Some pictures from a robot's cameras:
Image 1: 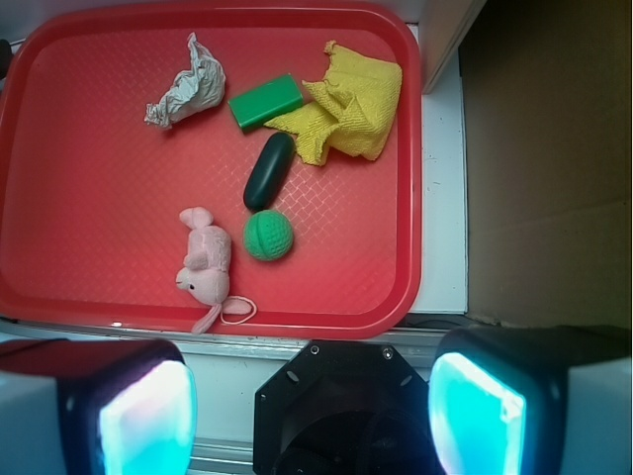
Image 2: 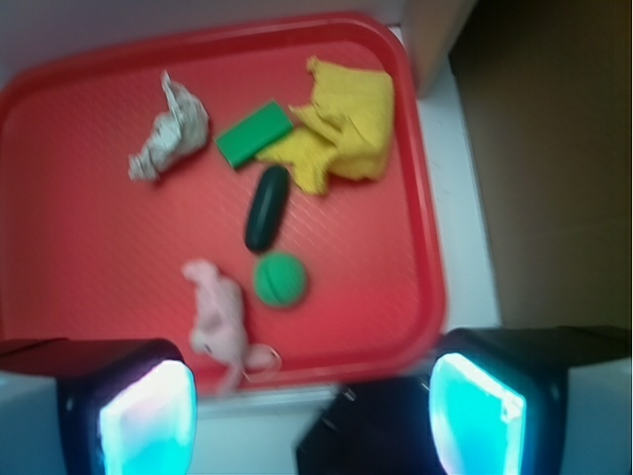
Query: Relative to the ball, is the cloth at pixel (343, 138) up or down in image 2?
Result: up
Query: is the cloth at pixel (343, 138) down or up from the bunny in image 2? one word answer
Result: up
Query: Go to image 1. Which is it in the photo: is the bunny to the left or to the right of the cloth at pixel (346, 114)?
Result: left
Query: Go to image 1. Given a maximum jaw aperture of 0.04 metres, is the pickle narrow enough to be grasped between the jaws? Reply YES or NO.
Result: YES
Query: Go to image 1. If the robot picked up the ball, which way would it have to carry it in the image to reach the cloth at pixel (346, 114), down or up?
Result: up
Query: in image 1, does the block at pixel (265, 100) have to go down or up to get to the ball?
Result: down
